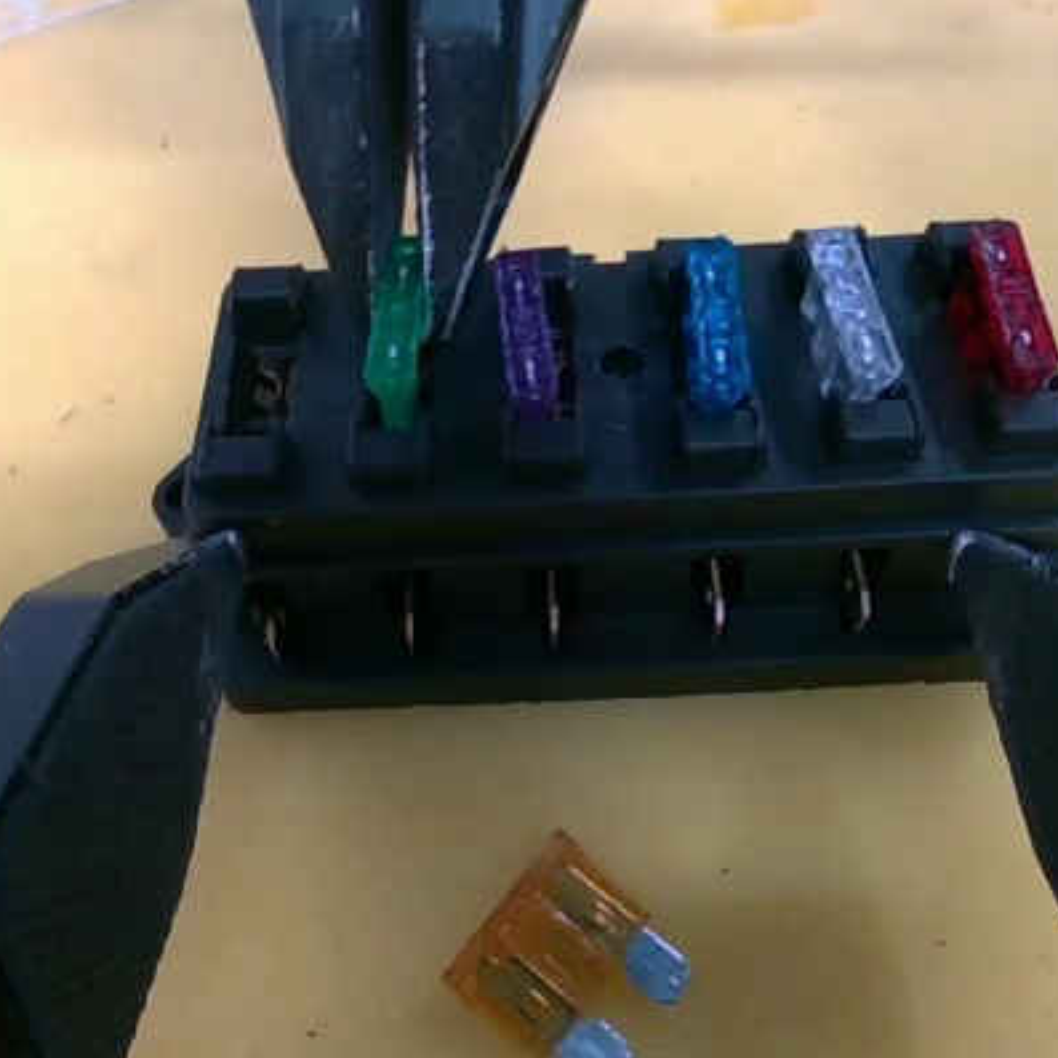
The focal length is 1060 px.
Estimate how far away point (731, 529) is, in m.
0.108
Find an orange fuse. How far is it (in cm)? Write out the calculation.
Position in the image: (566, 968)
Opposite edges: (520, 1043), (633, 902)
Span in the image = sqrt((633 - 520)^2 + (1043 - 902)^2) = 181 px
Actual span: about 1.7 cm
Distance from the camera = focal length * actual span / span in the image = 1060 * 1.7 / 181 = 10.0 cm
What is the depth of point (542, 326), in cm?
10.9
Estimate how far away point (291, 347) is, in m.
0.117
